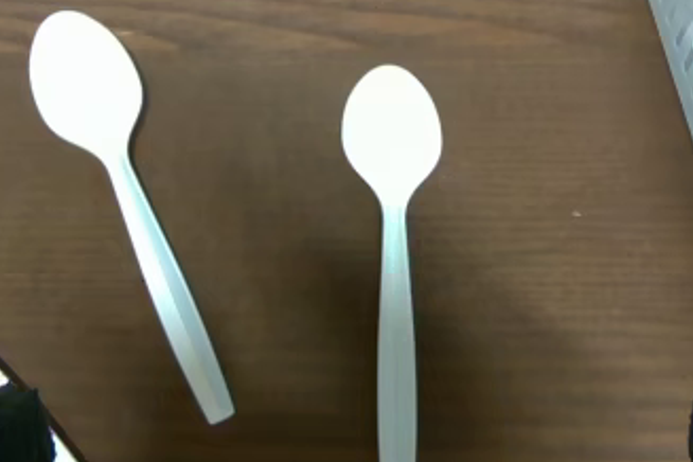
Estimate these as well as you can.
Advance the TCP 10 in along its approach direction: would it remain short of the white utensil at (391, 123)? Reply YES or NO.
NO
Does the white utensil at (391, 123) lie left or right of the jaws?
Right
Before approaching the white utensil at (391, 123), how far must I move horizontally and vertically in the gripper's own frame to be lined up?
0.5 in right / 0.9 in down
